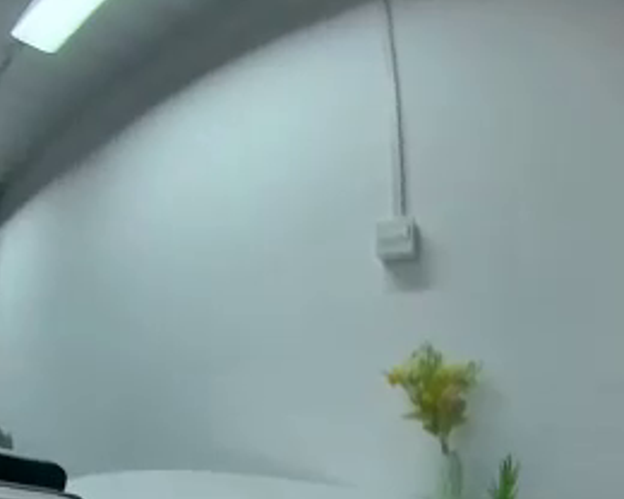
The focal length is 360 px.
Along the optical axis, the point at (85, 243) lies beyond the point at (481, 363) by 0.83 meters.
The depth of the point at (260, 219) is 1.03 meters.
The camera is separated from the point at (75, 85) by 1.52 meters.
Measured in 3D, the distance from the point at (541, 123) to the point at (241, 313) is 0.85 meters.
